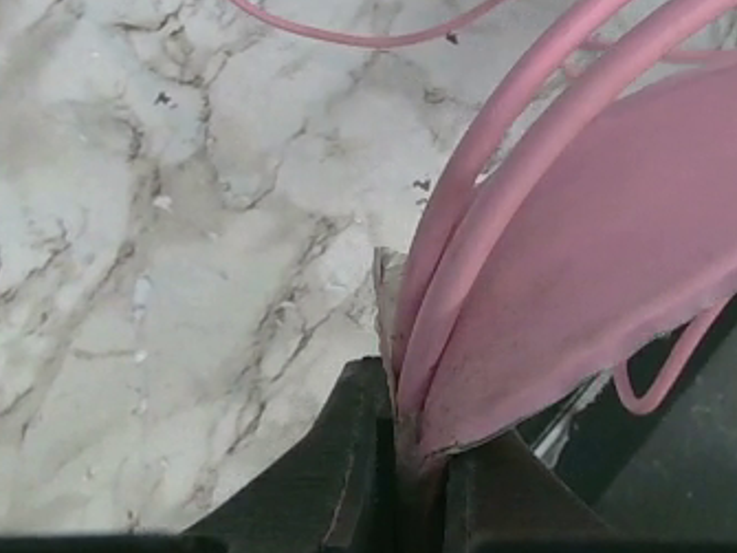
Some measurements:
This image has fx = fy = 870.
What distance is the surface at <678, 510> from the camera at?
56.1 cm.

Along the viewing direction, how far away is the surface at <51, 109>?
38.7 cm.

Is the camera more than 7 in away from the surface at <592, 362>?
No.

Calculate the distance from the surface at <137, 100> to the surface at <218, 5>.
5.8 cm.

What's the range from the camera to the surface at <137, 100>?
40.0 cm.

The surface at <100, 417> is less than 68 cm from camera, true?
Yes.

